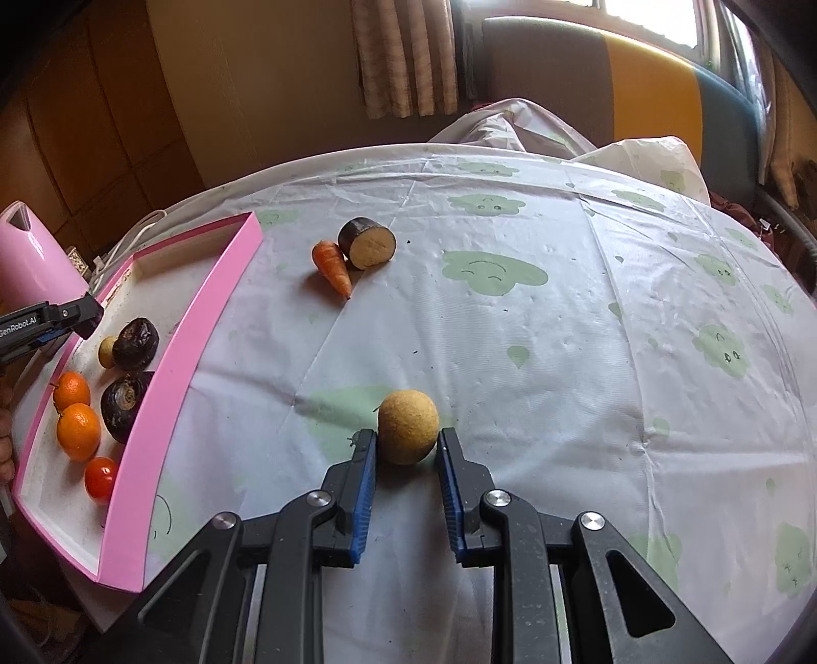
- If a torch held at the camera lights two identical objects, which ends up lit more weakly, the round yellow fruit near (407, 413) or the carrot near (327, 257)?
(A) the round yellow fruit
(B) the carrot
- (B) the carrot
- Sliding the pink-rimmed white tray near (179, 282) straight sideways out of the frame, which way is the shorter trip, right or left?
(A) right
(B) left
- (B) left
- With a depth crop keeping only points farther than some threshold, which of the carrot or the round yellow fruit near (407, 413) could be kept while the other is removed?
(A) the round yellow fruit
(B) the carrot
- (B) the carrot
